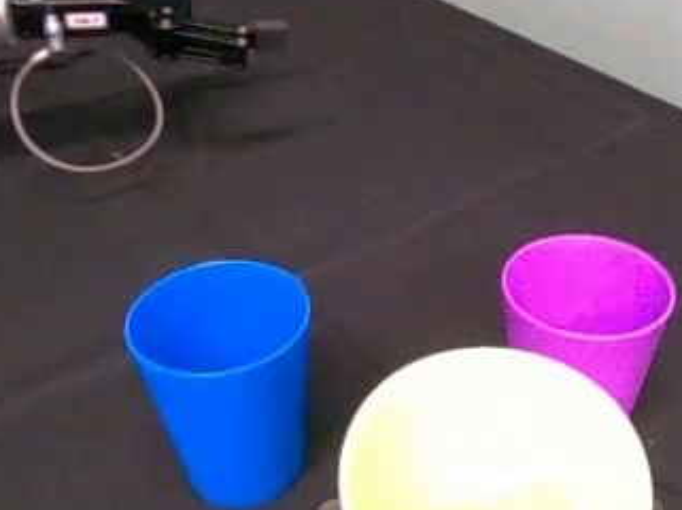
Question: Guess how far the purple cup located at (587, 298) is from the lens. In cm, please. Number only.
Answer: 35.4

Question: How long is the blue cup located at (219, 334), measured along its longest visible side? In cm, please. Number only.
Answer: 9.3

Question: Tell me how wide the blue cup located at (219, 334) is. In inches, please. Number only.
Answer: 2.2

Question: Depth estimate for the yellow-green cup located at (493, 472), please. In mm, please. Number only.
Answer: 187

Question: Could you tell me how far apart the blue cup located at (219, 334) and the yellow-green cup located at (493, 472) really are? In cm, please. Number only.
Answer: 17.7

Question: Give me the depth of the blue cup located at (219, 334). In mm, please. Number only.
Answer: 332

